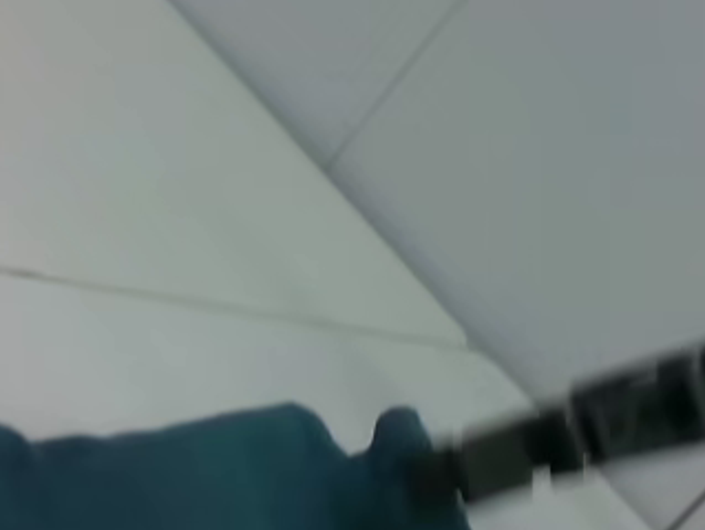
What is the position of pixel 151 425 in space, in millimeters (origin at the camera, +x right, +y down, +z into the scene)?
(-80, 64, 533)

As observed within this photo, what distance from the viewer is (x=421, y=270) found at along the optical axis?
3.335 ft

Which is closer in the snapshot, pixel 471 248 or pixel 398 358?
pixel 398 358

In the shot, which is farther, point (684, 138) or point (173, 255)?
point (684, 138)

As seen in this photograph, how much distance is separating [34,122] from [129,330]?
0.175m

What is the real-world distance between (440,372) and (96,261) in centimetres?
30.0

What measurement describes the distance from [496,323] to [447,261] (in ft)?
0.201

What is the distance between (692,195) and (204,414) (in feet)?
1.502

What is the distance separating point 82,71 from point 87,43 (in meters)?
0.061

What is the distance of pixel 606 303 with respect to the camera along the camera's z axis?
93.7 cm

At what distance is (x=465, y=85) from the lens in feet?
3.302

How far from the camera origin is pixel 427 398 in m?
0.802

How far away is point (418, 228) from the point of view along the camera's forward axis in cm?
102.2

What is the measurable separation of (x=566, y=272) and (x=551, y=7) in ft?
0.629

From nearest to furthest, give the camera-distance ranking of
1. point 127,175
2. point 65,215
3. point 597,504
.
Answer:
point 65,215, point 127,175, point 597,504

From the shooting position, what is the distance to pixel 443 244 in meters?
1.009

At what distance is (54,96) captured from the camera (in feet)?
2.520

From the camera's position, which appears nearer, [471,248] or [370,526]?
[370,526]

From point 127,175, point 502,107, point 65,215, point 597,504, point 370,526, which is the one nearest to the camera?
point 370,526

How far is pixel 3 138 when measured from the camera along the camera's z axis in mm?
666

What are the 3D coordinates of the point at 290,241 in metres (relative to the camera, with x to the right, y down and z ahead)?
(-0.040, -0.015, 0.863)

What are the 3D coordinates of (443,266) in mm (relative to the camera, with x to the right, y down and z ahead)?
(68, 1, 1008)

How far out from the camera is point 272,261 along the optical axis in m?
0.806
